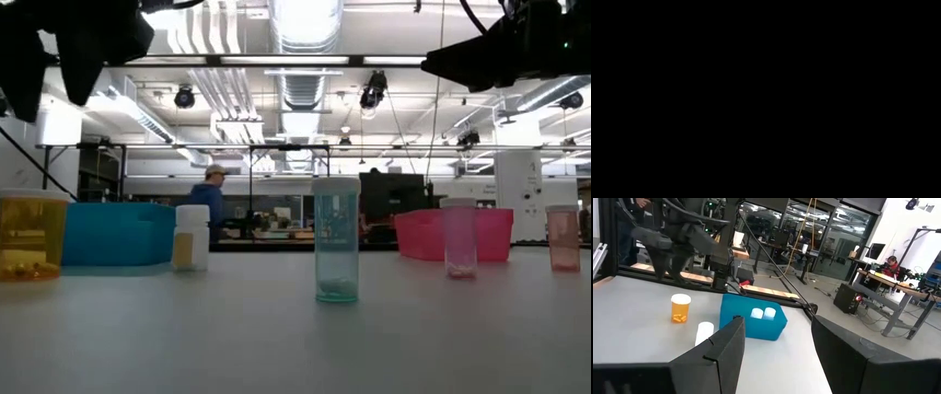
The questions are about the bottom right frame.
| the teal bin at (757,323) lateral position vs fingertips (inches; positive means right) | -1.5 |
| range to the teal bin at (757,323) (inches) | 19.1 |
